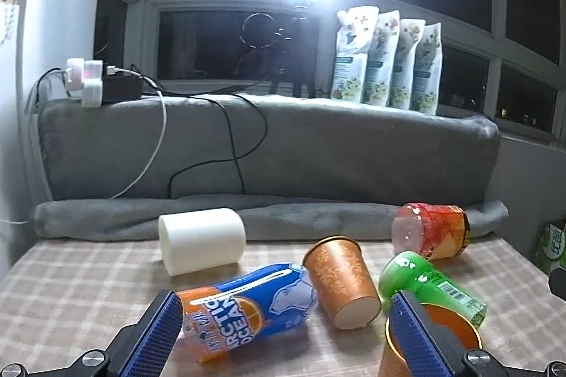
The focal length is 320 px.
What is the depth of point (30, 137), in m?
0.390
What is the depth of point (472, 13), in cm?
111.0
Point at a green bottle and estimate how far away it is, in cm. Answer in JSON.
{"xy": [407, 270], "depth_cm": 31.0}
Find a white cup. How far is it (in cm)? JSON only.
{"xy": [196, 239], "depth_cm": 34.7}
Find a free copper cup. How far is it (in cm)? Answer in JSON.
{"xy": [347, 295], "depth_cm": 28.6}
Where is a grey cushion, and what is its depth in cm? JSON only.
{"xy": [324, 149], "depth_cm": 47.5}
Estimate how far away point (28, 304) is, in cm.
26.9
